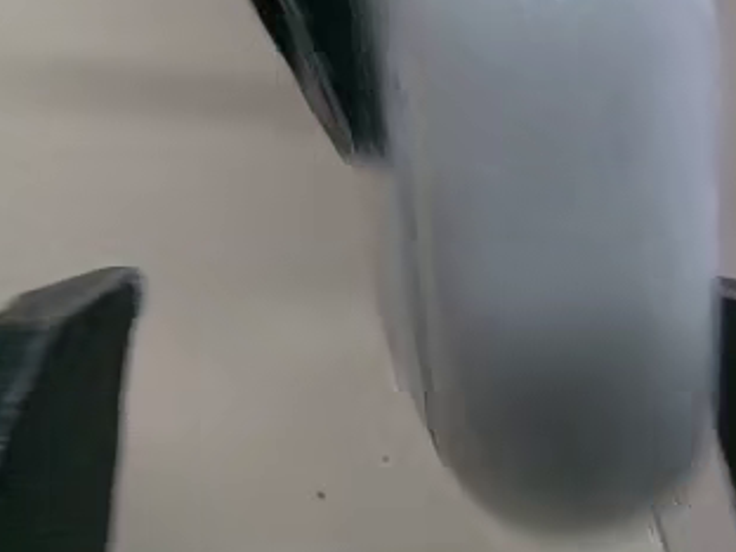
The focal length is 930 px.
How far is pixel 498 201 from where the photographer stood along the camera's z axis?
71mm

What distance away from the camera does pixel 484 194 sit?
7.1 cm

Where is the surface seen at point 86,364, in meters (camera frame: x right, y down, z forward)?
(-0.025, 0.008, 0.083)

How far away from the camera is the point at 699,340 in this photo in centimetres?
7.8

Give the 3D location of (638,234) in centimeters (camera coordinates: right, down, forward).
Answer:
(2.1, -0.3, 7.3)

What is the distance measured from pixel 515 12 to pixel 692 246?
0.024 m

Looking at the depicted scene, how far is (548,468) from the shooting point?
7.8 cm

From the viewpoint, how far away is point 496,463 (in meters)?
0.078

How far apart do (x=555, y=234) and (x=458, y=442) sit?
20 millimetres

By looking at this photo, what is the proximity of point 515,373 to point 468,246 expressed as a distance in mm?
11

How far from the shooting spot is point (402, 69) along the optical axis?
7.3cm

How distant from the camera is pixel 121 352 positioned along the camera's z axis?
93 millimetres

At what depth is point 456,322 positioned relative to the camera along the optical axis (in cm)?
7.4

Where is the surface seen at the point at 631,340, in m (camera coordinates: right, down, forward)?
(0.021, 0.005, 0.075)

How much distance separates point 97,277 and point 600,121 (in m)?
0.054

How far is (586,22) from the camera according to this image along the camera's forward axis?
0.068 metres
